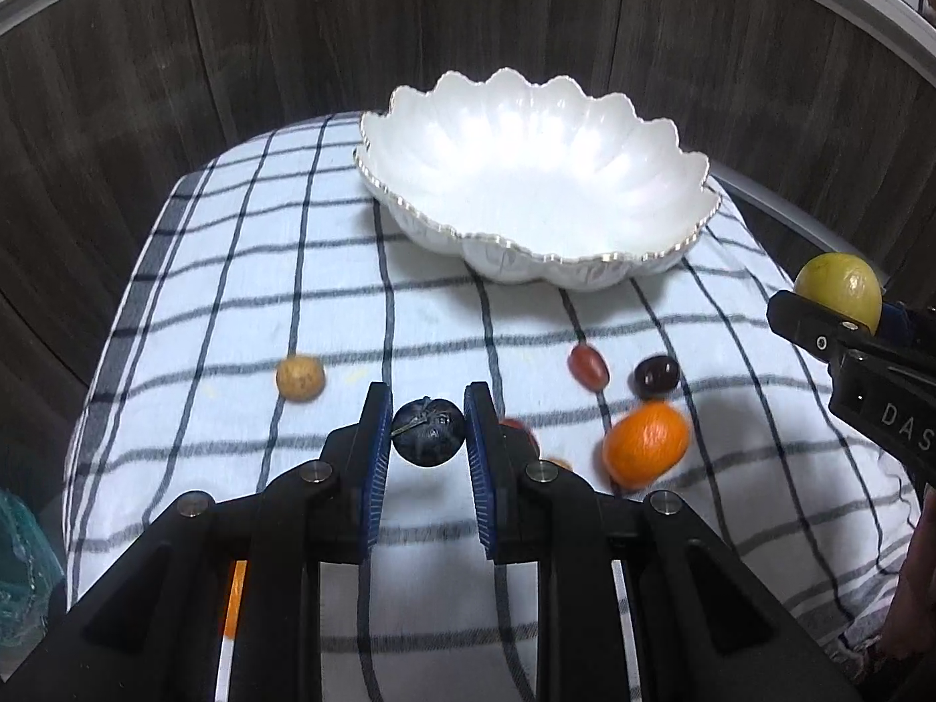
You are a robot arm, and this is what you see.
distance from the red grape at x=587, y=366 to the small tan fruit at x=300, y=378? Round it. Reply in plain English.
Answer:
The Euclidean distance from the red grape to the small tan fruit measures 6in.
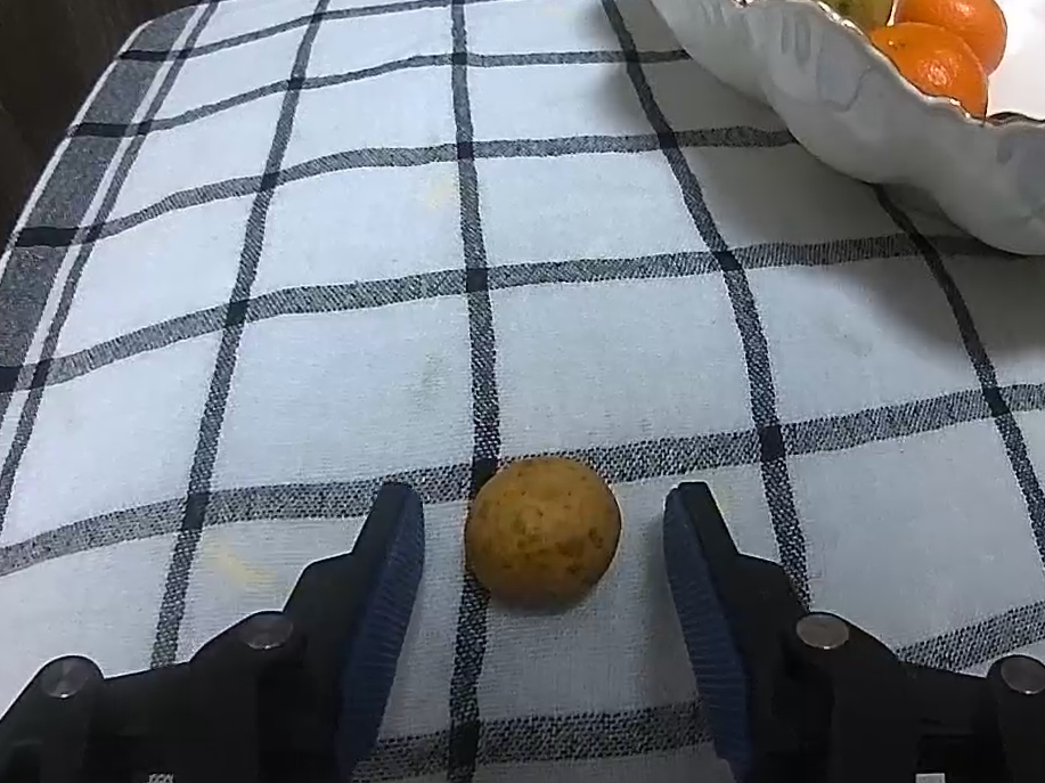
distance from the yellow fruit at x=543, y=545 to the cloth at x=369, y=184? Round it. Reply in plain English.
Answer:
The Euclidean distance from the yellow fruit to the cloth measures 5in.
